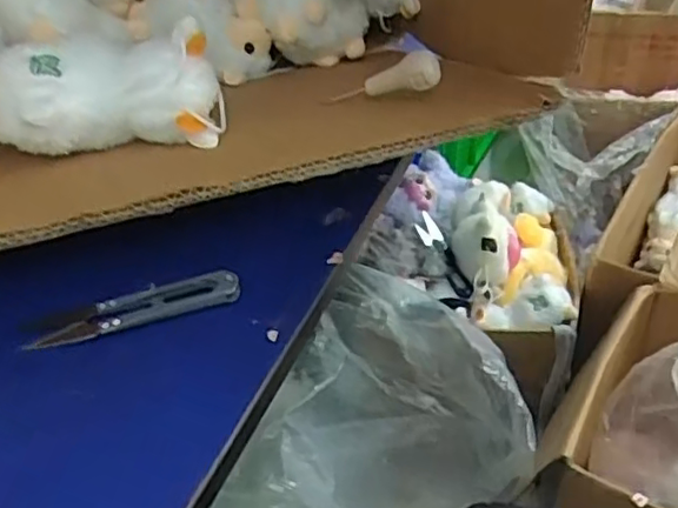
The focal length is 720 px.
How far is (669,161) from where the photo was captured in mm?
1159

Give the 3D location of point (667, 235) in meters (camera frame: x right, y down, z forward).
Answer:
(0.519, -0.029, 1.132)

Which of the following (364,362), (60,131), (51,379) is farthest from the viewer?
(364,362)

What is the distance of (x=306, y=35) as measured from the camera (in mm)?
528

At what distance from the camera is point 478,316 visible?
80.4 centimetres

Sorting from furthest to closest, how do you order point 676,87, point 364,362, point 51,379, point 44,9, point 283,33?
point 676,87, point 364,362, point 283,33, point 44,9, point 51,379

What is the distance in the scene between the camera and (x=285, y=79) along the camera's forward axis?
55.4 centimetres

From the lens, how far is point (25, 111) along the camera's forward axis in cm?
37.3

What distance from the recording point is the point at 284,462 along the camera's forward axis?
0.661m

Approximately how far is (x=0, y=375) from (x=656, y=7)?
1625 mm

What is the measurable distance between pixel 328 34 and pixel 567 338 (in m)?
0.435

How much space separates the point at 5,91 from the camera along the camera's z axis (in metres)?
0.377

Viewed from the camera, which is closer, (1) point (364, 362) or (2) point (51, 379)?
(2) point (51, 379)

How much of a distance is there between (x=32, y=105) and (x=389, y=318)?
1.554ft

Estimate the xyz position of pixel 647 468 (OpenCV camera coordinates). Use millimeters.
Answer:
(348, 242, 804)

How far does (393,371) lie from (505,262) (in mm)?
178

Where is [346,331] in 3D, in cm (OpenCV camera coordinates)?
(0.8, 8.3, 77.8)

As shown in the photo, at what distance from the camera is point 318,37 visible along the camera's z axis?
53.4 cm

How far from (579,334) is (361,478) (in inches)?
11.48

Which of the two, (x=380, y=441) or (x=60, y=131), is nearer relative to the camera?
(x=60, y=131)

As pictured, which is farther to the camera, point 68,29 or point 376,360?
point 376,360

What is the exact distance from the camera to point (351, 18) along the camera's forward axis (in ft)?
1.778

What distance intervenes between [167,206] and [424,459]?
0.539 metres
